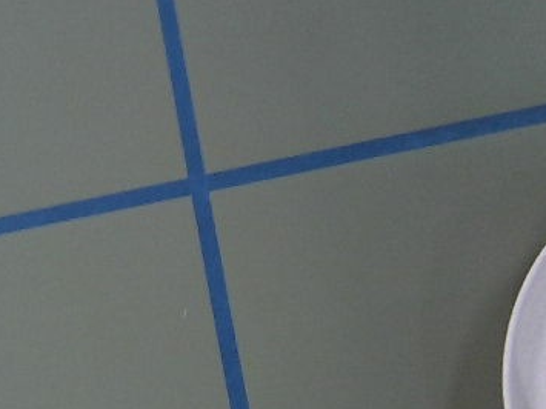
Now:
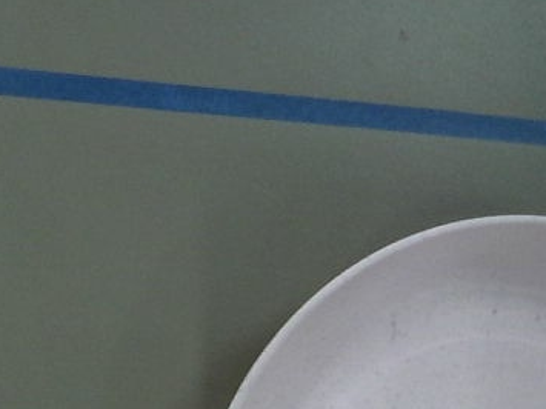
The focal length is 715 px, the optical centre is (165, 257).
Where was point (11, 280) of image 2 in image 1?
[346, 281]
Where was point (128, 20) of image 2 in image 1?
[372, 102]
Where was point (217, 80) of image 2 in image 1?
[439, 123]
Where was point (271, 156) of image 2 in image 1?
[488, 161]
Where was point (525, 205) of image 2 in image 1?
out of view
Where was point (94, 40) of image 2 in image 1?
[355, 121]
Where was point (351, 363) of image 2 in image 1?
out of view
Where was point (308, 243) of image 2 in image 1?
[527, 211]
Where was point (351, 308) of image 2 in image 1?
out of view
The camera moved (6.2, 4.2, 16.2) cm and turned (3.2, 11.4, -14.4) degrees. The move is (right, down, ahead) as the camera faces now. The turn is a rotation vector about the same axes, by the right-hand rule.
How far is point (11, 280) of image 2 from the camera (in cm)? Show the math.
Same point in image 1: (346, 281)
Lens distortion: small
Without the rotation = (346, 281) rotated by (-3.2, -11.4, 14.4) degrees = (186, 345)
Shift in x = 186 - 11 = 175 px
Pixels from centre = 186 - 165 = 21 px
Depth = (focal length × move right - pixels from centre × move ahead) / shift = (715 × 6.2 - 21 × 16.2) / 175 = (4433 - 340.2) / 175 = 4092.8 / 175 = 23.4 cm
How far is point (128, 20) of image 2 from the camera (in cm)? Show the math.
Same point in image 1: (372, 102)
Lens distortion: small
Without the rotation = (372, 102) rotated by (-3.2, -11.4, 14.4) degrees = (250, 185)
Shift in y = 185 - 20 = 165 px
Pixels from centre = 185 - 257 = -72 px
Depth = (focal length × move down - pixels from centre × move ahead) / shift = (715 × 4.2 - (-72) × 16.2) / 165 = (3003 - (-1166.4)) / 165 = 4169.4 / 165 = 25.3 cm
